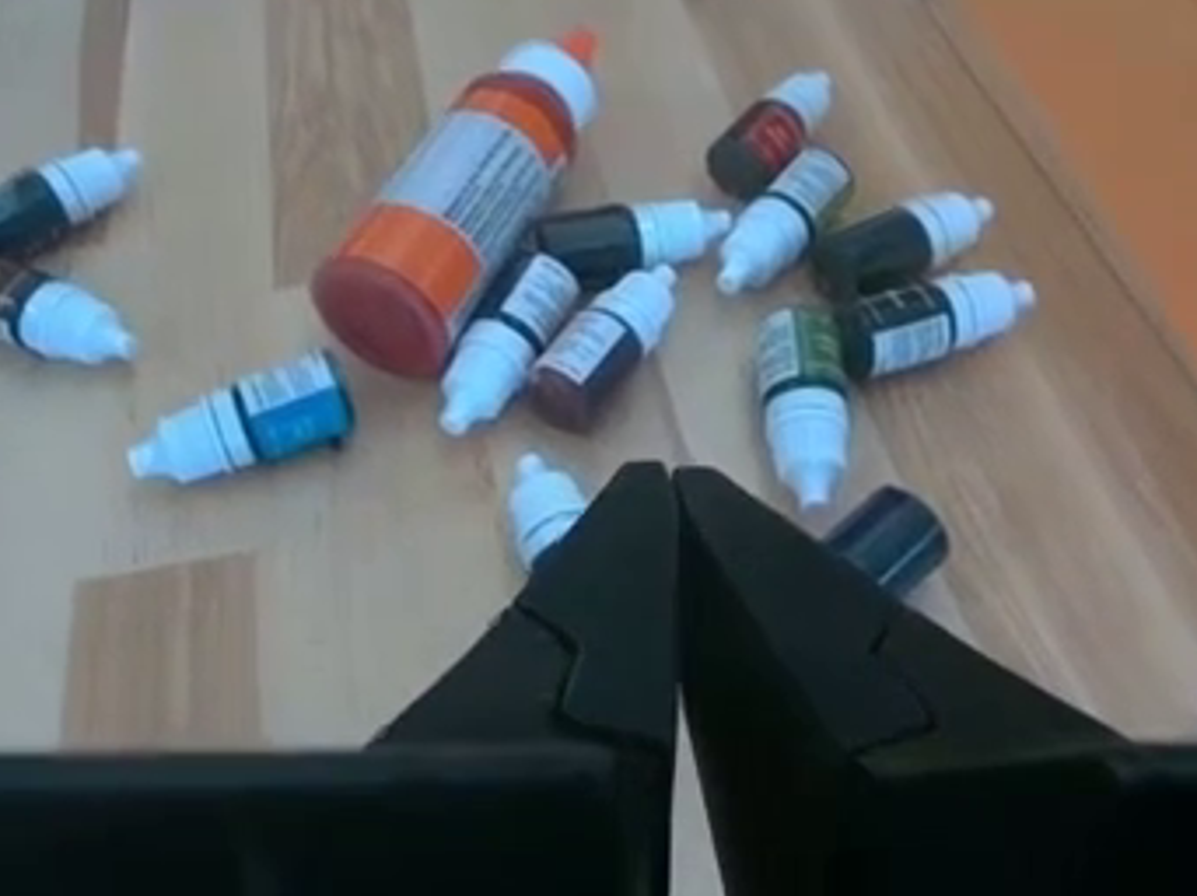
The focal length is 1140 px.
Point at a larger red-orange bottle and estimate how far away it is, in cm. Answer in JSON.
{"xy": [404, 274], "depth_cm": 25.0}
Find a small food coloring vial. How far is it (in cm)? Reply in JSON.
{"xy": [8, 302], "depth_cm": 26.4}
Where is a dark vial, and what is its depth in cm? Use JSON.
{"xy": [754, 148], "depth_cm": 29.6}
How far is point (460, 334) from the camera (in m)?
0.260
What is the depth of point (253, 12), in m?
0.369
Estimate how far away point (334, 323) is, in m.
0.262
